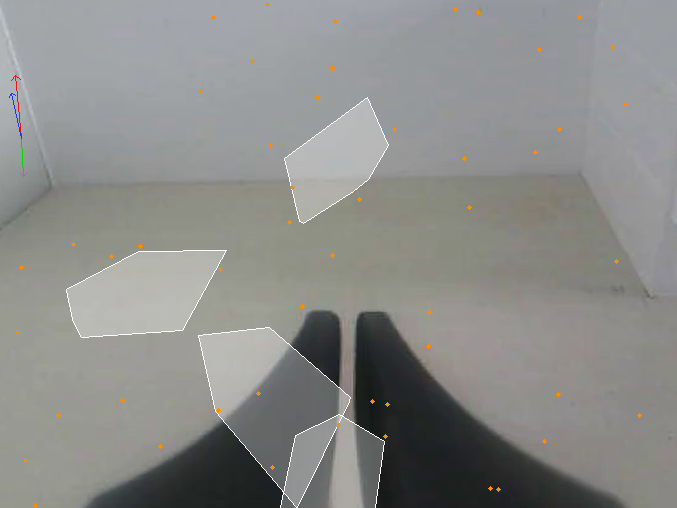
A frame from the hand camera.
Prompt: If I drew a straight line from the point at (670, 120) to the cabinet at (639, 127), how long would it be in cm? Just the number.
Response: 5.8

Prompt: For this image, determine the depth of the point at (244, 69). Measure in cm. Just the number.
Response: 63.2

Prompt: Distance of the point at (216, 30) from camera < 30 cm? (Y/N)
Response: N.

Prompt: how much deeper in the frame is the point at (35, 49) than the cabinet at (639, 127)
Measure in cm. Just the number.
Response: 17.8

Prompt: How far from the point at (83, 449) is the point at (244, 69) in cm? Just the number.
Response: 39.8

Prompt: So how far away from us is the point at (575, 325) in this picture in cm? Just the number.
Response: 42.9

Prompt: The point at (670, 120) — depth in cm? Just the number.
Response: 41.6

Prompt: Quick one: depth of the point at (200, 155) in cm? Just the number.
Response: 69.0

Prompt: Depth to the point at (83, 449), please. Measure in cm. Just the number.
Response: 38.2

